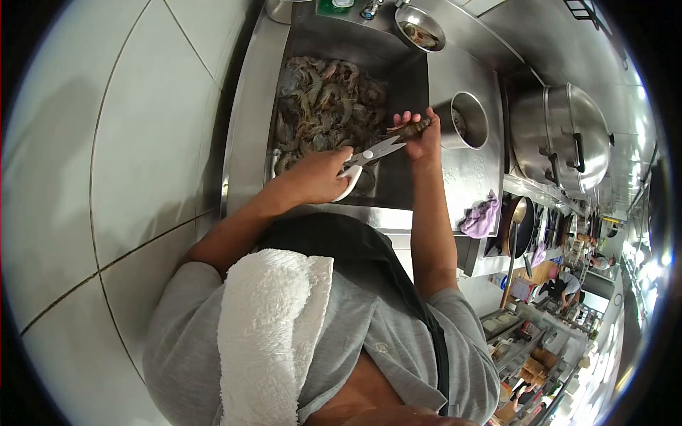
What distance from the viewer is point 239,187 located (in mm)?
426

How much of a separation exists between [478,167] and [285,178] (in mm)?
621

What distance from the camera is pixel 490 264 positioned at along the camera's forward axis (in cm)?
77.4

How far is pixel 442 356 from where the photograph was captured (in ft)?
0.56

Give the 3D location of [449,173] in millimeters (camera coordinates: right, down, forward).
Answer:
(335, -117, 551)

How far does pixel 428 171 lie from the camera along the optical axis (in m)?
0.36

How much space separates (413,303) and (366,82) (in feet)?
2.43

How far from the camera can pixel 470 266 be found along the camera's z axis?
2.517 feet

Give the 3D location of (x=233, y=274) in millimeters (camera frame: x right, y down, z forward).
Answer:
(-80, 49, 161)

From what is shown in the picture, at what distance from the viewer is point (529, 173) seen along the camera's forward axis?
0.59 metres

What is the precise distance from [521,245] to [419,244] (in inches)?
32.72

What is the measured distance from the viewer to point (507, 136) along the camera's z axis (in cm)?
57.9

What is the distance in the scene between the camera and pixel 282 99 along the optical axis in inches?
25.57

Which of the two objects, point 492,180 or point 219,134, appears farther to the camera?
point 492,180

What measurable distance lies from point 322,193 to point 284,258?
16.0cm

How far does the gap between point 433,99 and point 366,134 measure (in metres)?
0.29

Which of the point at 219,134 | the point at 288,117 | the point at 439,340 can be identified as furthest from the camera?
the point at 288,117

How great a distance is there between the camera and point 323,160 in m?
0.33

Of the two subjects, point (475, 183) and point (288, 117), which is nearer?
point (475, 183)

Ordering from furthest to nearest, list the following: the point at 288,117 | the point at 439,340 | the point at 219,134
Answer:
the point at 288,117, the point at 219,134, the point at 439,340

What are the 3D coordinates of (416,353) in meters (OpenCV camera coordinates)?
(0.081, 0.132, 0.165)

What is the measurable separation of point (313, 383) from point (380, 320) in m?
0.09
